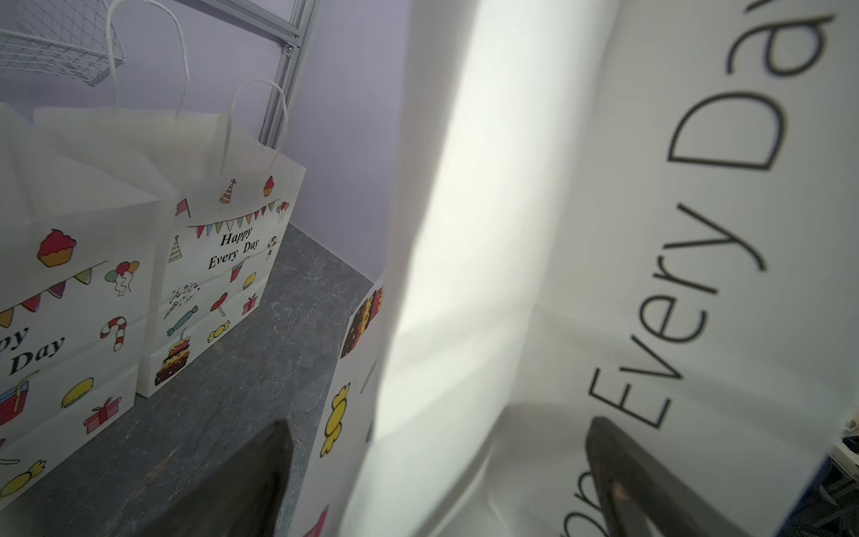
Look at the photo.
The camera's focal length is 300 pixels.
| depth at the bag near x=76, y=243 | 21cm. |
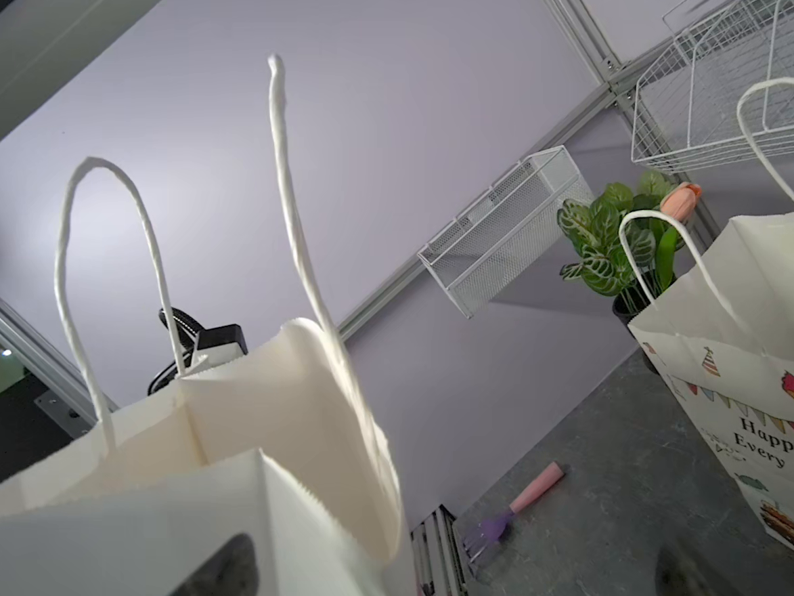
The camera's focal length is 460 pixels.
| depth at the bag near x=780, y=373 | 28cm. |
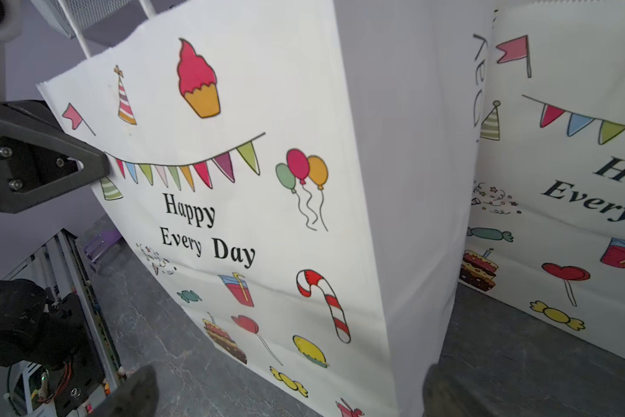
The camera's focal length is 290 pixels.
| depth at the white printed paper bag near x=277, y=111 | 9cm. |
